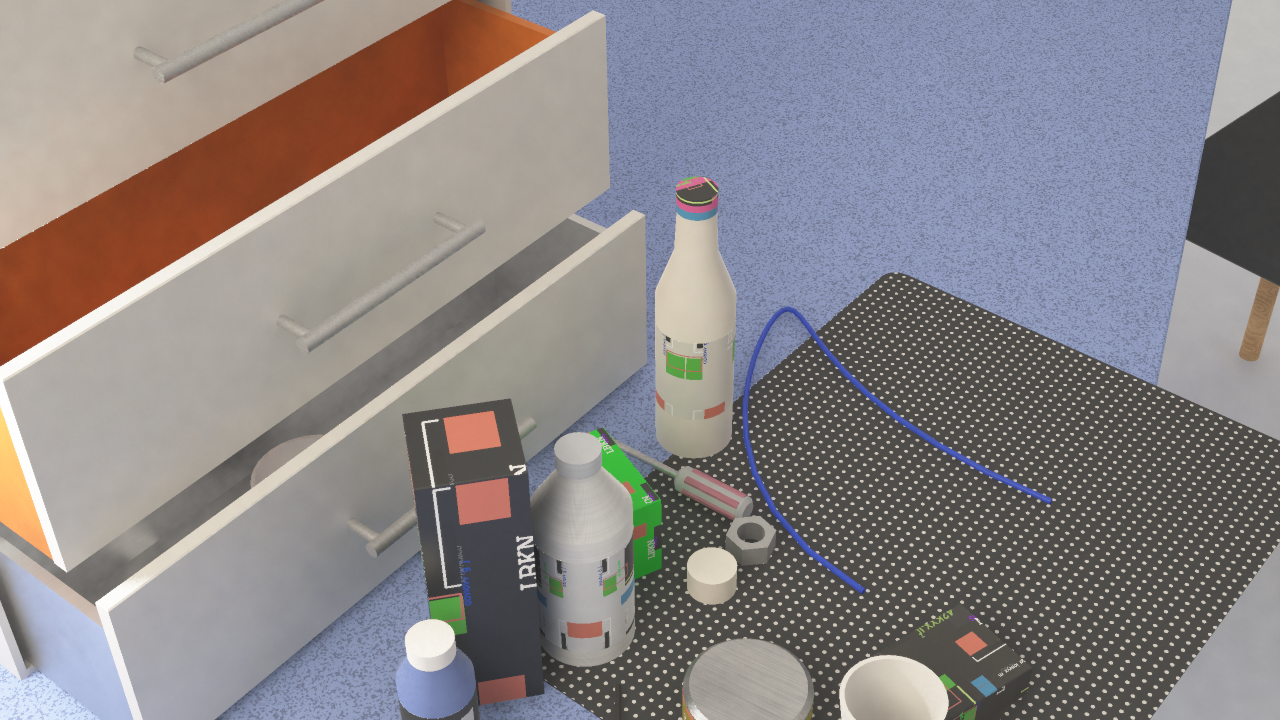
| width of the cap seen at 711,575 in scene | 1.4 inches |
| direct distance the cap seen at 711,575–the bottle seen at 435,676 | 9.5 inches |
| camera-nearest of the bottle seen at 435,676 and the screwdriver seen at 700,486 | The bottle |
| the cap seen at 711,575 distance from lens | 46.0 inches |
